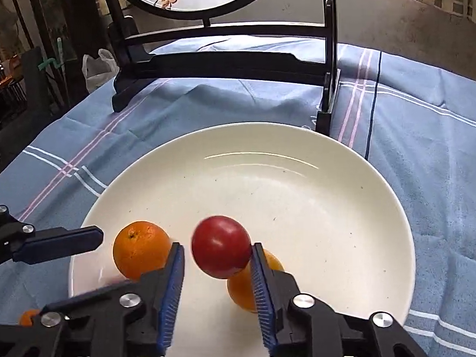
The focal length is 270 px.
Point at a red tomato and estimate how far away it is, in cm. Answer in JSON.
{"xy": [221, 248], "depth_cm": 10.7}
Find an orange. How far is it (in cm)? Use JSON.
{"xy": [142, 245], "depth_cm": 17.5}
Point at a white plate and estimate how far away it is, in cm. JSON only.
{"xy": [303, 196], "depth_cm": 22.3}
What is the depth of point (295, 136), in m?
0.24
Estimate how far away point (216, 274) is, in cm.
11.0
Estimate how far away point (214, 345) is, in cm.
15.2
